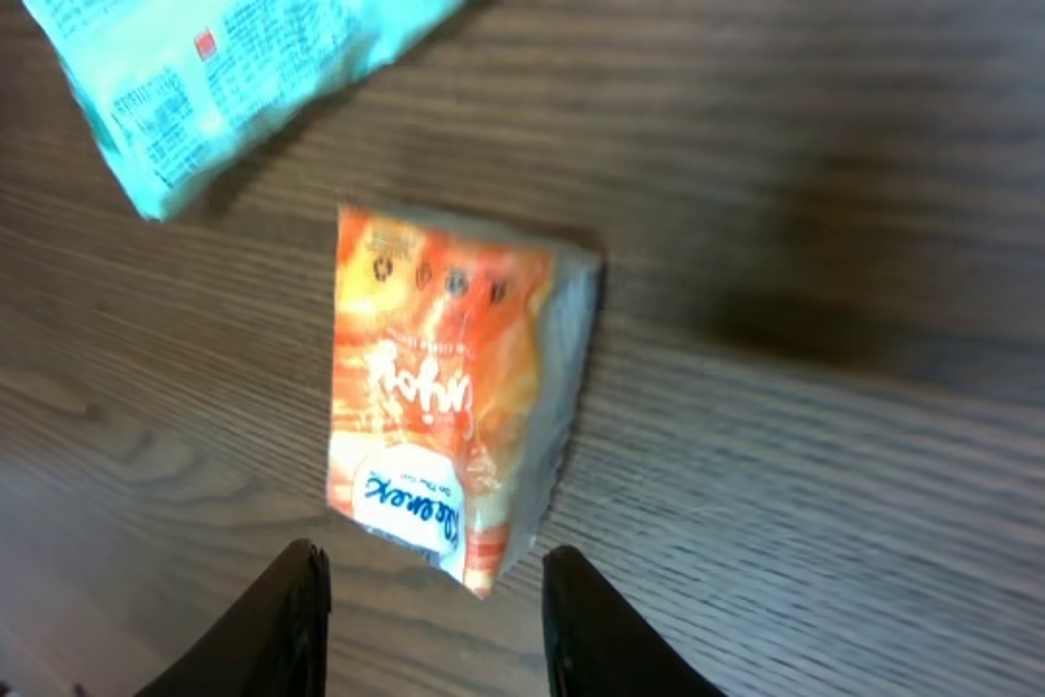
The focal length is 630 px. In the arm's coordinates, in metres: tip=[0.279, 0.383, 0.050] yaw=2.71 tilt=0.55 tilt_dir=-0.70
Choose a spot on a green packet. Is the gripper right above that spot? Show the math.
Green packet: at (196, 70)
Spot straight below the gripper: (575, 445)
Offset right in the picture ≈ -0.091 m
Offset up in the picture ≈ 0.080 m
Picture right, in the arm's axes = (cos(yaw), sin(yaw)) = (cos(2.71), sin(2.71)) = (-0.908, 0.418)
Picture up, in the arm's axes = (-sin(yaw), cos(yaw)) = (-0.418, -0.908)
Move = offset right × picture right + offset up × picture up = -0.091 × (-0.908, 0.418) + 0.080 × (-0.418, -0.908) = (0.049, -0.111) m
Target = tip + move = (0.279, 0.383) + (0.049, -0.111) = (0.328, 0.272) m
Length of the move = √(0.049² + (-0.111)²) = 0.121 m
Lined up (within 0.02 m)? 0.121 ≥ 0.02, so no
